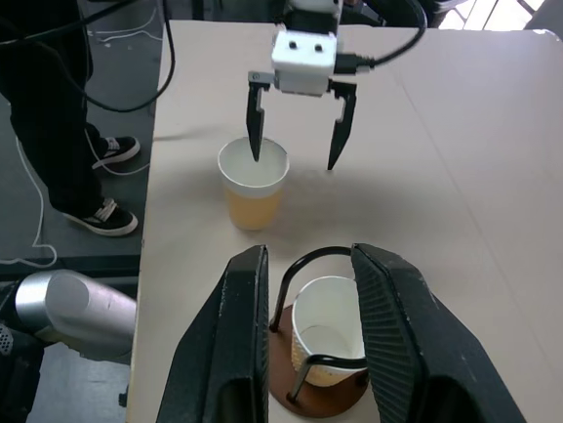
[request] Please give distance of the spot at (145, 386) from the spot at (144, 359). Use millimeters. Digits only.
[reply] 24
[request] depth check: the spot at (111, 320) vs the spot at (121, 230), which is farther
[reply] spot at (121, 230)
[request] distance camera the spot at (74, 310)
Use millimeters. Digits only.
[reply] 471
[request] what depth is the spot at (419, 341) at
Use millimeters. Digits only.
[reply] 63
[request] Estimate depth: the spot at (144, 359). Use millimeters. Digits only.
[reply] 338
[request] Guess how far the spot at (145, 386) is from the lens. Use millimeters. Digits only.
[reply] 325
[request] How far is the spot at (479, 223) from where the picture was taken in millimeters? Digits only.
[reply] 480
